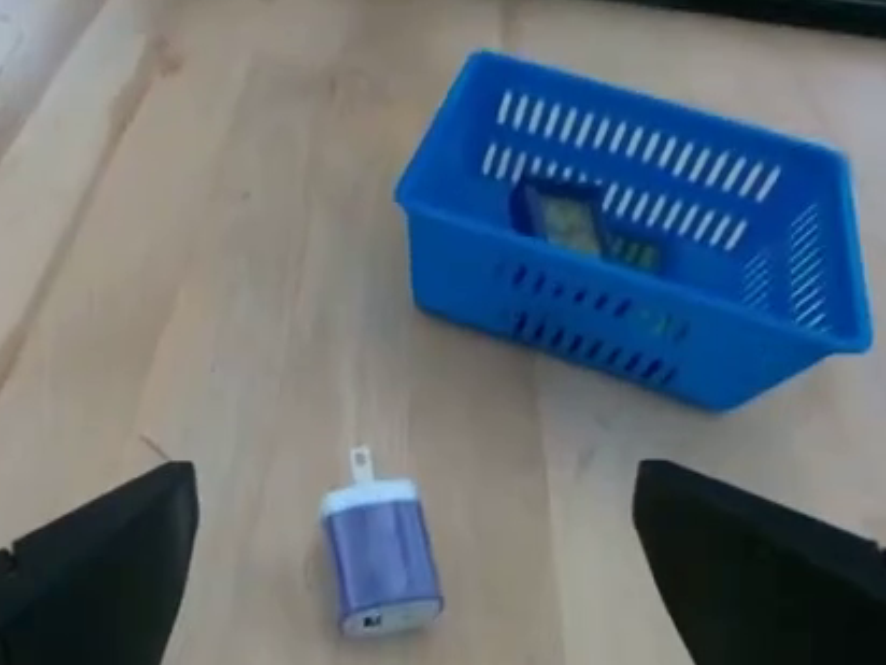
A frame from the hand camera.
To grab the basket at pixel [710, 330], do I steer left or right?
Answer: right
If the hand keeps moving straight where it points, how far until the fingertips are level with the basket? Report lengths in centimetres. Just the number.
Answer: 11.3
